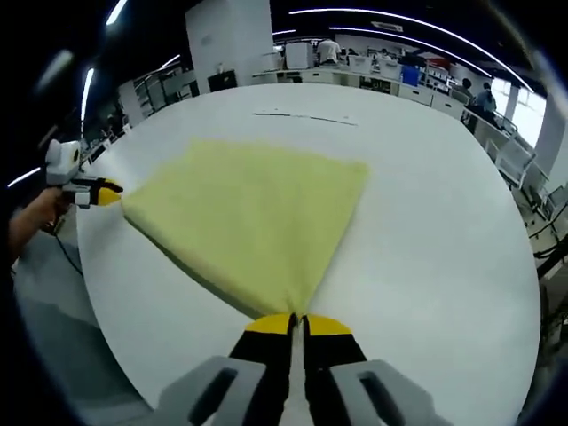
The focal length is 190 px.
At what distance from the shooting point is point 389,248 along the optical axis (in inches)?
6.49

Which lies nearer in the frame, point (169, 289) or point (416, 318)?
point (416, 318)

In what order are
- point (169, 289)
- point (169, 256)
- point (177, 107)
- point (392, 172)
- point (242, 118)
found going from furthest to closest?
1. point (177, 107)
2. point (242, 118)
3. point (392, 172)
4. point (169, 256)
5. point (169, 289)

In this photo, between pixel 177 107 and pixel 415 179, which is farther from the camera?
pixel 177 107

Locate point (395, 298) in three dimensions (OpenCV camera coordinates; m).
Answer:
(0.086, 0.061, 0.134)

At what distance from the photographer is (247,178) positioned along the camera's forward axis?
0.772 feet

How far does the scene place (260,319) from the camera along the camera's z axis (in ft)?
0.314

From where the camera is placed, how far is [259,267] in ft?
0.504

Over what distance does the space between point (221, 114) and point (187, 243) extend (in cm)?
52.8

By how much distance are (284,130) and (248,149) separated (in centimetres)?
10.5

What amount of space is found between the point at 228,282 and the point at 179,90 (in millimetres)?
6824

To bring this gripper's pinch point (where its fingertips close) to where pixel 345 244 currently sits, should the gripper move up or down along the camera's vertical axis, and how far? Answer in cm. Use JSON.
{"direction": "up", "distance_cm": 3.9}

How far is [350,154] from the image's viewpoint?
0.274 m

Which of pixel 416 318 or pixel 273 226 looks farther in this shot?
pixel 273 226

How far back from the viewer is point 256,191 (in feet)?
0.710

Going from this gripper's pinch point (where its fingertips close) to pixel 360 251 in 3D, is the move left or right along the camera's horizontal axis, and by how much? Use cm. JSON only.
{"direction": "right", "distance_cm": 5.1}

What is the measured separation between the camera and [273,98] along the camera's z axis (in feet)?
1.869

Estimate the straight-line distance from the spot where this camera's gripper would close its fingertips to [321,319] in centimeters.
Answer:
3.1

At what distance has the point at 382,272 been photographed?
15.1 cm

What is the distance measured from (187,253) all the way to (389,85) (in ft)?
16.688

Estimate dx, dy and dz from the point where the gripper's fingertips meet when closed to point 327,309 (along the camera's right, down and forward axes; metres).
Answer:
(0.015, 0.009, 0.008)

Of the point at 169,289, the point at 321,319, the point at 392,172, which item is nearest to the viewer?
the point at 321,319

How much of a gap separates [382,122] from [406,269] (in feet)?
1.307

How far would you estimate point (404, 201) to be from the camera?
20.3 cm

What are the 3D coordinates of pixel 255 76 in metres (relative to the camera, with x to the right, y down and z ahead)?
(-0.584, -2.241, 2.072)

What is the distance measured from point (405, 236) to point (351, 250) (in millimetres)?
65

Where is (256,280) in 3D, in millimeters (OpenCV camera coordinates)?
(-31, 43, 147)
